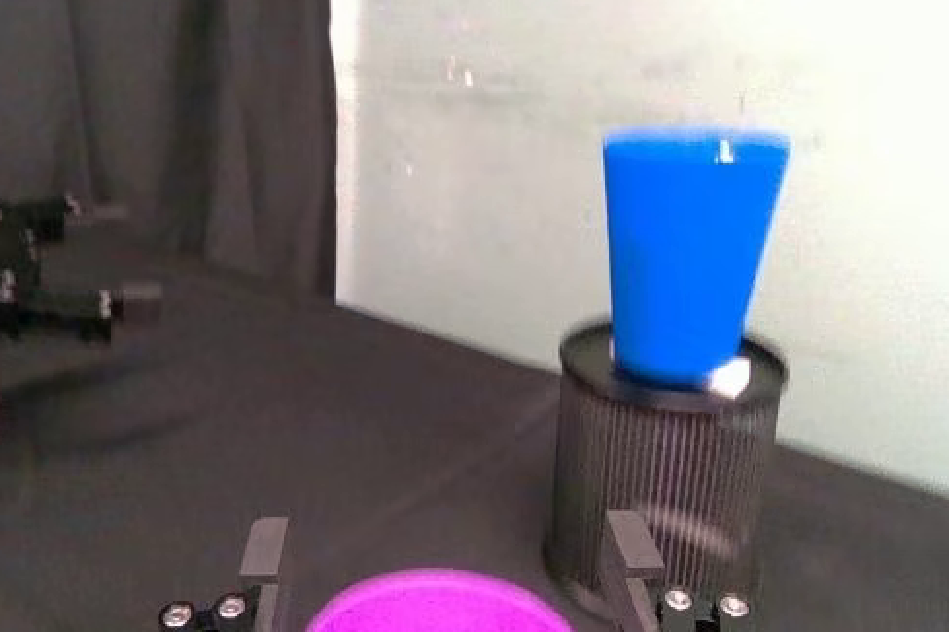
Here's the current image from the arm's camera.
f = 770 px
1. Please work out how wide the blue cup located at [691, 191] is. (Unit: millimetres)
49
